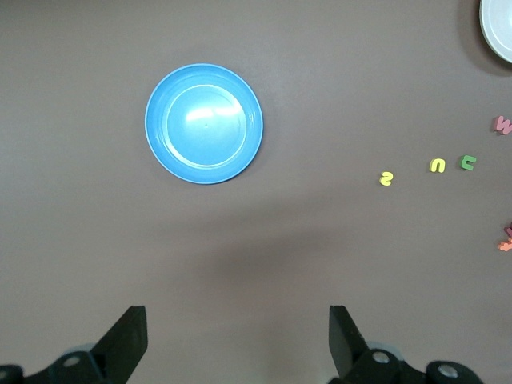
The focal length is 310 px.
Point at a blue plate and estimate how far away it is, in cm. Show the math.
Location: (203, 112)
Endpoints: (204, 64), (204, 183)
Apparent size = 183 − 64 = 119 px
Actual size ≈ 19.5 cm
Depth = focal length × actual size ÷ apparent size = 310 × 19.5 ÷ 119 = 50.8 cm
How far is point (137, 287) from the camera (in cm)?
58.8
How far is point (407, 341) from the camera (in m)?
0.617
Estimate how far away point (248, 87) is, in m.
0.503
